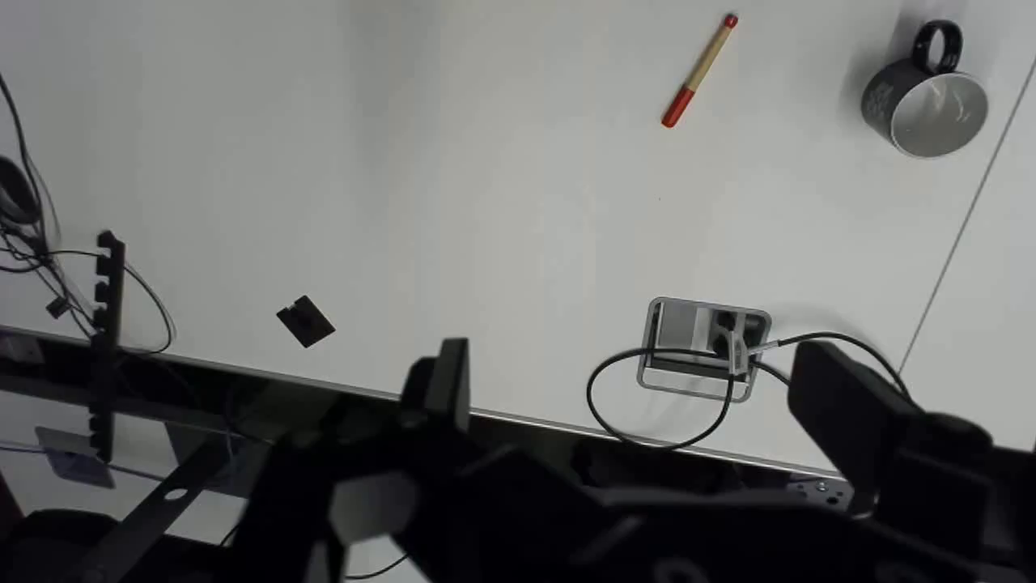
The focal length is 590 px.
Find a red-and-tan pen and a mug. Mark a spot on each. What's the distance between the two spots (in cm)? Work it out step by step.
Red-and-tan pen: at (681, 100), depth ≈ 70.2 cm
Mug: at (926, 104), depth ≈ 64.9 cm
Offset across the image ≈ 25.3 cm
Depth offset = 70.2 - 64.9 = 5.3 cm
Straight-line distance = √(offset across the image² + depth offset²) = √(25.3² + 5.3²) = 25.8 cm
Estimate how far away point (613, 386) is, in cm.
92.5
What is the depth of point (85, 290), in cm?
106.9
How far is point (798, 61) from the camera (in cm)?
66.3
